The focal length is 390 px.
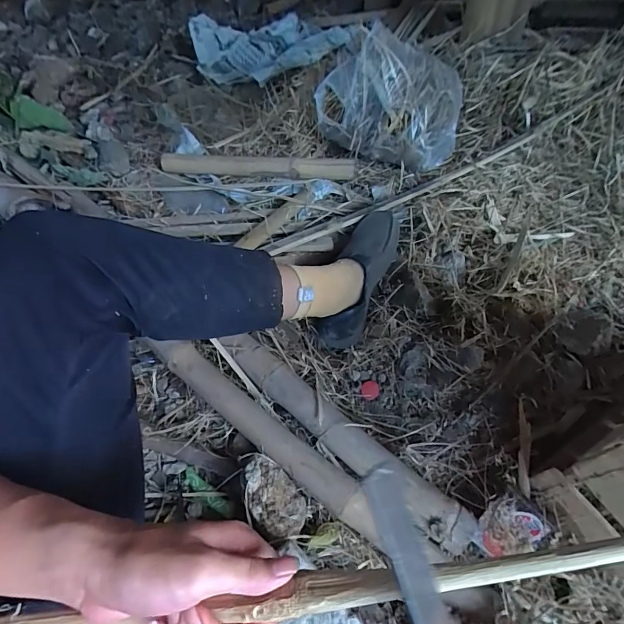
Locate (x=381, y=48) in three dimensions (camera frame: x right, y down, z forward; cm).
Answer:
(12.8, -48.8, 71.9)

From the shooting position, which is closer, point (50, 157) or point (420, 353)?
point (420, 353)

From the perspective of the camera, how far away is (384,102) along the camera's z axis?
30.14 inches

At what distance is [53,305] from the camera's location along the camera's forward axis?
0.337m

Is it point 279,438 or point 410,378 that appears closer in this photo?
point 279,438

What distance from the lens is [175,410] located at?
0.614m

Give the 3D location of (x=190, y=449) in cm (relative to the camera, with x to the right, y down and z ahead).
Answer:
(-17.6, 19.9, 56.2)

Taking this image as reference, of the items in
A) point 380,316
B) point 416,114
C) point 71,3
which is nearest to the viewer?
point 380,316

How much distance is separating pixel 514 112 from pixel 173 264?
85.7cm

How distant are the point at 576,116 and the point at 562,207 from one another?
239 mm

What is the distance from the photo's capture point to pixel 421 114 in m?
0.765

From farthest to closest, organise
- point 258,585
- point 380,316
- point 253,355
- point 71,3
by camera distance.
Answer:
point 71,3
point 380,316
point 253,355
point 258,585

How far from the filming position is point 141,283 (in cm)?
40.9

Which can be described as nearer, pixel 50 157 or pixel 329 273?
pixel 329 273

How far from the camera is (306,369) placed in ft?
2.052

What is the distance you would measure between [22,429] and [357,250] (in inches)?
20.05

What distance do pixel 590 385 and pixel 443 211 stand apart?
1.247ft

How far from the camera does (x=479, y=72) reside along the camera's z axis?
90.1cm

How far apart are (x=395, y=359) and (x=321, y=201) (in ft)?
1.198

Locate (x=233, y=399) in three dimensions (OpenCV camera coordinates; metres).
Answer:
(-0.117, 0.130, 0.579)

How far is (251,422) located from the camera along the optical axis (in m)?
0.562

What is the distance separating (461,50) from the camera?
984mm

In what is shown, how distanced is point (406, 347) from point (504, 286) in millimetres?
219
